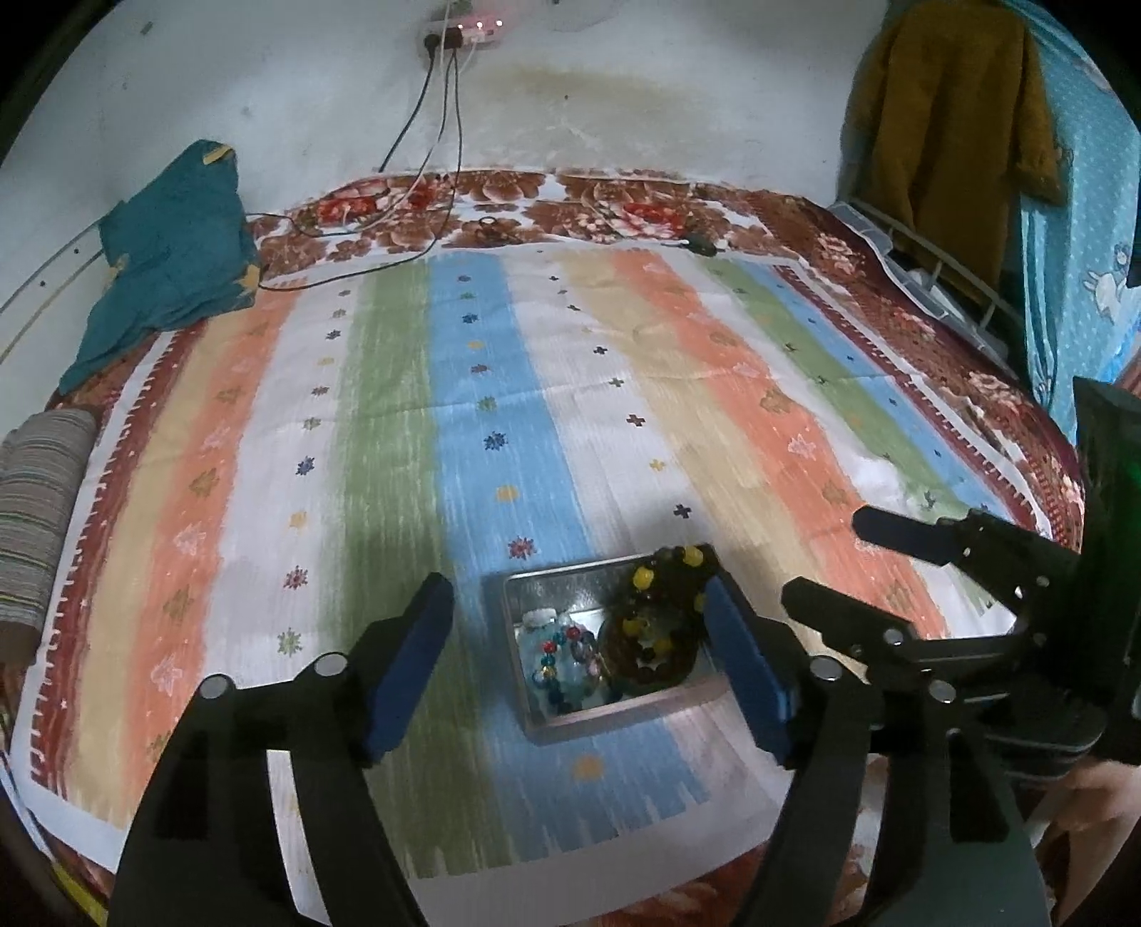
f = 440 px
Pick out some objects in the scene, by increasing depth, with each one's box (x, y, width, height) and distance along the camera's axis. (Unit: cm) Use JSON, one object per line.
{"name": "colorful beaded bracelet", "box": [531, 624, 70, 90], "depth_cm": 28.3}
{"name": "metal tray", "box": [501, 554, 227, 188], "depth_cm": 28.6}
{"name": "striped bedsheet", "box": [10, 240, 1070, 685], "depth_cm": 34.2}

